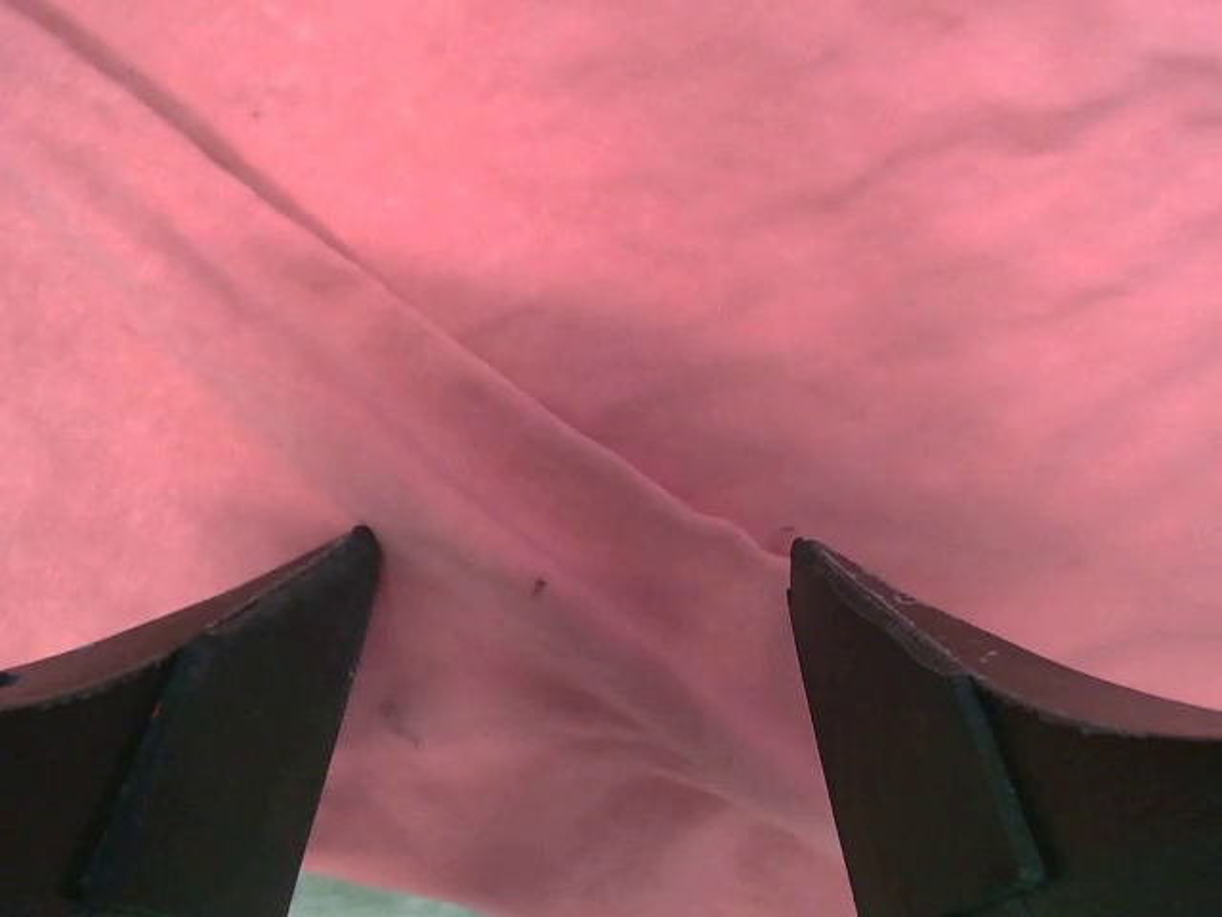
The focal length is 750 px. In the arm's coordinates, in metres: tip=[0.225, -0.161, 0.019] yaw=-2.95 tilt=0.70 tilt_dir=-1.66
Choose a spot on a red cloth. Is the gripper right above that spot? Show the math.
Red cloth: pixel (600, 300)
Spot straight below the gripper: (571, 539)
Offset right in the picture ≈ 0.006 m
Offset up in the picture ≈ 0.049 m
Picture right, in the arm's axes = (cos(yaw), sin(yaw)) = (cos(-2.95), sin(-2.95)) = (-0.982, -0.190)
Picture up, in the arm's axes = (-sin(yaw), cos(yaw)) = (0.190, -0.982)
Move = offset right · picture right + offset up · picture up = 0.006 · (-0.982, -0.190) + 0.049 · (0.190, -0.982) = (0.003, -0.049) m
Goal = tip + move = (0.225, -0.161) + (0.003, -0.049) = (0.228, -0.210) m
Length of the move = √(0.003² + (-0.049)²) = 0.049 m
Lined up (within 0.02 m)? 0.049 ≥ 0.02, so no
